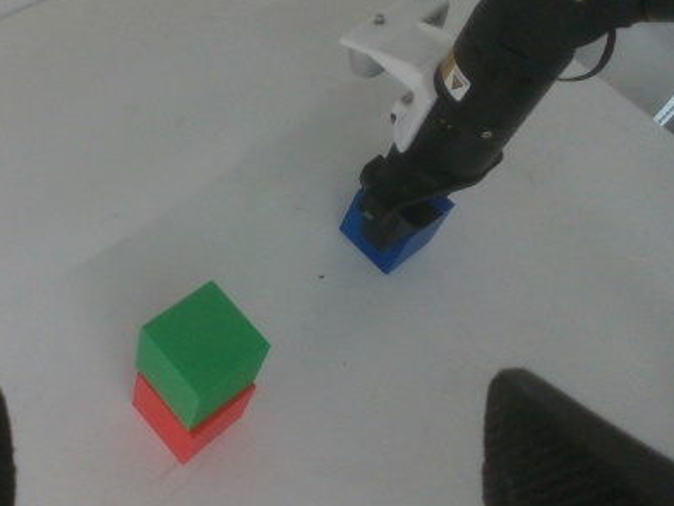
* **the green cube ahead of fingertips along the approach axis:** 25.2 centimeters.
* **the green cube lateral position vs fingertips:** 1.6 centimeters left.
